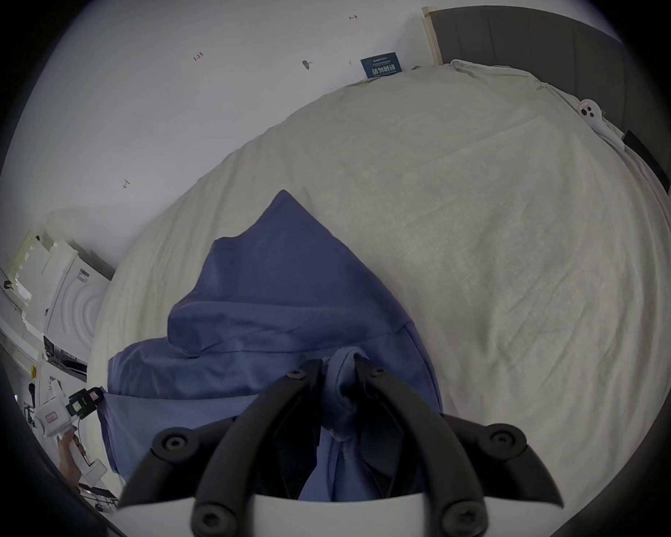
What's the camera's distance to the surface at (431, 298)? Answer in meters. about 0.127 m
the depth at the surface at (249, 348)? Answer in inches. about 6.2 in
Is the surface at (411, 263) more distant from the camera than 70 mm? yes
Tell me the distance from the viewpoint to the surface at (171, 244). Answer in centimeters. about 36.8 cm
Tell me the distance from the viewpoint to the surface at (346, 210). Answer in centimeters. about 19.9 cm
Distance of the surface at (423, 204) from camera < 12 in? yes
